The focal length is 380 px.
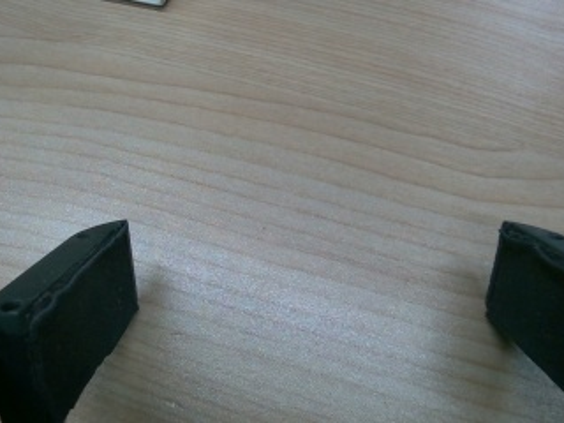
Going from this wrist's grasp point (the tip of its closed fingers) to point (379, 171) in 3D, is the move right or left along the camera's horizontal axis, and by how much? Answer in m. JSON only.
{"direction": "right", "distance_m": 0.022}

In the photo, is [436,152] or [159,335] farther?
[436,152]

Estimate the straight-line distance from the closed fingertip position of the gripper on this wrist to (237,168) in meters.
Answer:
0.029

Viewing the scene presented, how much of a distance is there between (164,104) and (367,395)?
4.14 inches

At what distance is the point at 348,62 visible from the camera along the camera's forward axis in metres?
0.136

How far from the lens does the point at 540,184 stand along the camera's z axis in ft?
0.376

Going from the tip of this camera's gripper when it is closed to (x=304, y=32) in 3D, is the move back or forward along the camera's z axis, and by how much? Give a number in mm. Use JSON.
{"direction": "forward", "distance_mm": 30}

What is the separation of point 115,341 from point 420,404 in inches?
2.74

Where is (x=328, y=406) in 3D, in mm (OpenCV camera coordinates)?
(11, 45, 89)

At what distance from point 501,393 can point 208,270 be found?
7.7 cm

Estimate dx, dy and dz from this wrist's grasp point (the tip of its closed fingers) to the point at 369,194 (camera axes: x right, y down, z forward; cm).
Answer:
(1.8, -1.1, 0.0)

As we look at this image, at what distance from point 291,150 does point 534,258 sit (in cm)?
7.1

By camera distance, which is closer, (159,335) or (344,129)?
(159,335)

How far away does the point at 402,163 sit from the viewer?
4.62 inches

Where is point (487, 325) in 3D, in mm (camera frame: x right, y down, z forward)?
(52, 29, 97)

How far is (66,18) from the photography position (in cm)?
14.6

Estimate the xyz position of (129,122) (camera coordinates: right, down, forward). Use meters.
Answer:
(-0.050, -0.029, 0.124)

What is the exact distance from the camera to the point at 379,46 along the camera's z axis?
13.9 centimetres

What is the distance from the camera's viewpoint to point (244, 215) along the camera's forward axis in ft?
0.359

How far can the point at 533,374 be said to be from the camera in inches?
3.63

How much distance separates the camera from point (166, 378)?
91mm

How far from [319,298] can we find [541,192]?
7.4 centimetres

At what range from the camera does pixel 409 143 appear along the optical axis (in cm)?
12.1

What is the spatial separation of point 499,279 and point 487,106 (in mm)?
71

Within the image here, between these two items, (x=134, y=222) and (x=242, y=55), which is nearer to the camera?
(x=134, y=222)
